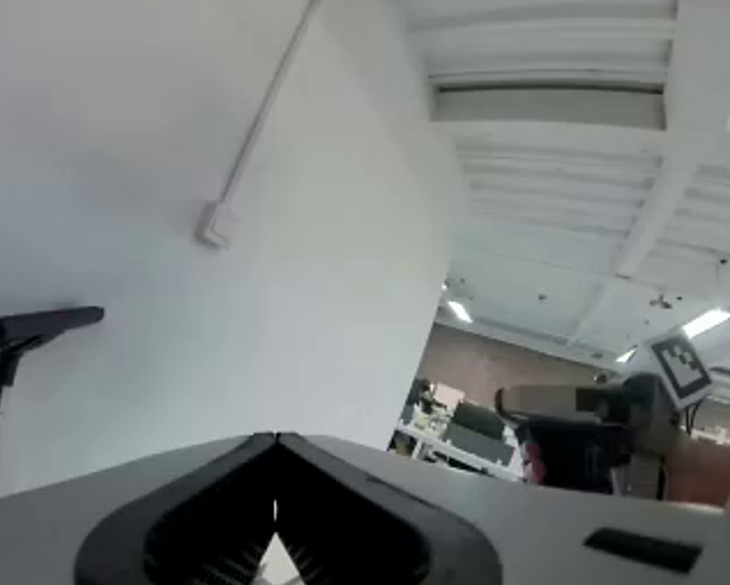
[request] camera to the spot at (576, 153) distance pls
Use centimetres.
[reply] 188.5 cm.
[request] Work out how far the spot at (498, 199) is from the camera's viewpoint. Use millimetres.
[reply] 2676 mm.
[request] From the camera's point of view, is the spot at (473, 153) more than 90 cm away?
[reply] Yes.
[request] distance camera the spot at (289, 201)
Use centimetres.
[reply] 97.0 cm.
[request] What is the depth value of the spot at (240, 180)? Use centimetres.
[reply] 79.5 cm.
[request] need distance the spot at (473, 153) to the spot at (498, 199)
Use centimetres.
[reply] 59.1 cm.
